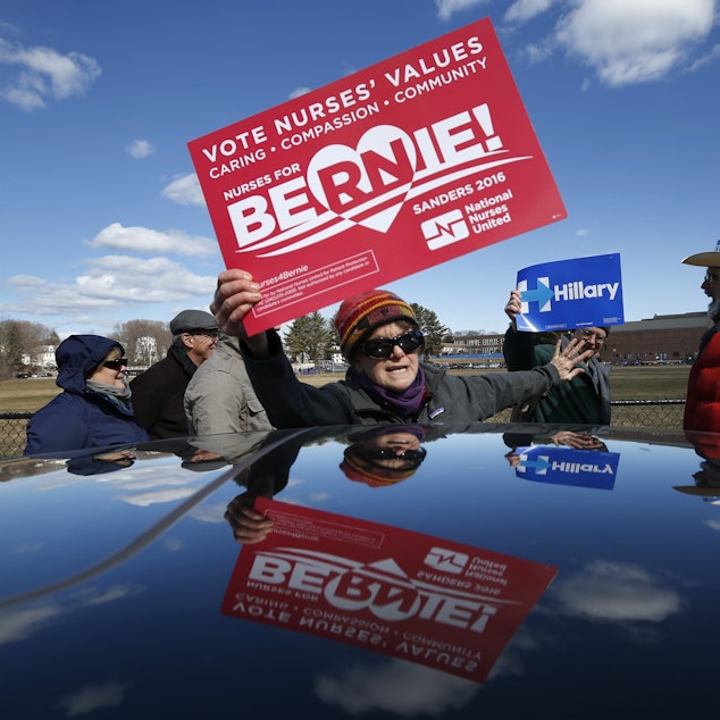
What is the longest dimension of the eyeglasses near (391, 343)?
about 0.5 ft
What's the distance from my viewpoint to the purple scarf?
about 5.7 ft
